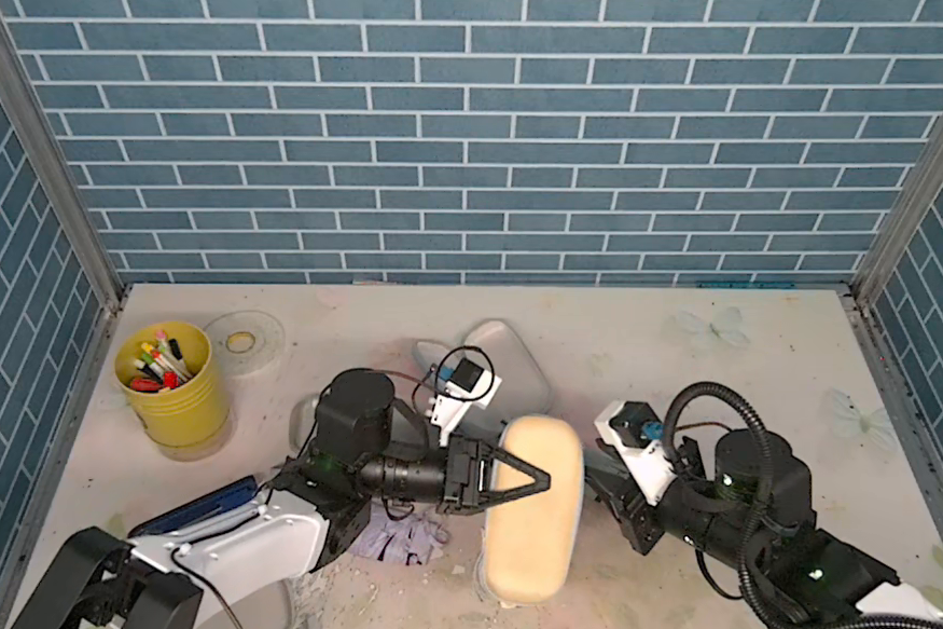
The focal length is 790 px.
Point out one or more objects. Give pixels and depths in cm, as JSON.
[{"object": "clear tape roll", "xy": [243, 343], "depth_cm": 116.8}]
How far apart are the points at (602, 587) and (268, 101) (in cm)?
73.4
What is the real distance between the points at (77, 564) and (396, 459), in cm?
30.6
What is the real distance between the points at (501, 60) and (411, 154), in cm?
18.1
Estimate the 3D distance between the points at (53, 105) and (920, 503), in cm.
122.2
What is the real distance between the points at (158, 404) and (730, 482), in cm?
64.2
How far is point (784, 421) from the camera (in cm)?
109.6
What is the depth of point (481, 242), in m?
1.206
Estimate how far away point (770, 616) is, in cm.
59.1
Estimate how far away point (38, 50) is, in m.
0.971
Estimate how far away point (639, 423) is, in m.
0.659
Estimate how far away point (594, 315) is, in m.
1.216
